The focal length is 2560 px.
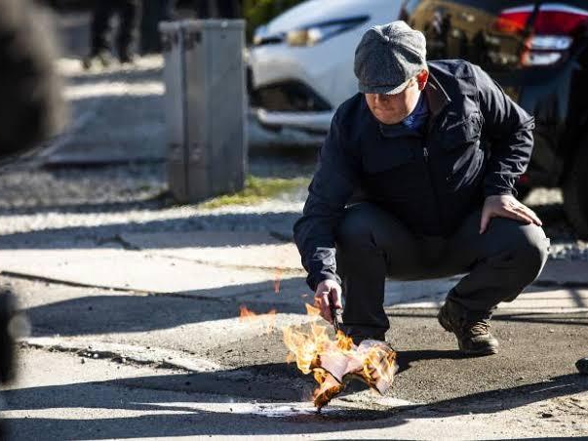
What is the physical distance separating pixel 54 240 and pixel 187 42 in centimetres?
250

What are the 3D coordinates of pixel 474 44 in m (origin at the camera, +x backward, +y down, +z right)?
(-14.90, -1.02, 1.05)

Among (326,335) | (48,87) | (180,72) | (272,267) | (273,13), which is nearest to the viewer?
(48,87)

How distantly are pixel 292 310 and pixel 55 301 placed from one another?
4.52 ft

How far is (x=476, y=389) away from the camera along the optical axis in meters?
9.68

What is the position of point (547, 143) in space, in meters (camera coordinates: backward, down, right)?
(-14.55, -0.43, 1.44)

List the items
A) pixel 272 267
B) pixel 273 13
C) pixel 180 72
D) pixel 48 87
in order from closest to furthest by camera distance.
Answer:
1. pixel 48 87
2. pixel 272 267
3. pixel 180 72
4. pixel 273 13

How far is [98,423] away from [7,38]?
17.0 feet

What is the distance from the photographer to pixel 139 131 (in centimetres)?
2643

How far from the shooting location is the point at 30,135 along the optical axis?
4.11 m

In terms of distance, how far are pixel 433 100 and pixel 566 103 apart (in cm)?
472

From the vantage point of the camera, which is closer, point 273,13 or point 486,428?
point 486,428

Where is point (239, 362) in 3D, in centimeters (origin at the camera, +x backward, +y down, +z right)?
(-1059, 59, -23)

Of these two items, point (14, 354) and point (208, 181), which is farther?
point (208, 181)

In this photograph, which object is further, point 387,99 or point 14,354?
point 387,99

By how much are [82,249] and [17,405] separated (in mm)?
5942

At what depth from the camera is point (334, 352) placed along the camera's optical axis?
9.23 m

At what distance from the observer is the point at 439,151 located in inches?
388

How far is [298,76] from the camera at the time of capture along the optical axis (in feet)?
68.6

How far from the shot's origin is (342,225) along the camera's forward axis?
9.88m

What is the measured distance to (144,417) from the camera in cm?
921

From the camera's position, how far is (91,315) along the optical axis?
12370 mm

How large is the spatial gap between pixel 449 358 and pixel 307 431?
6.29ft
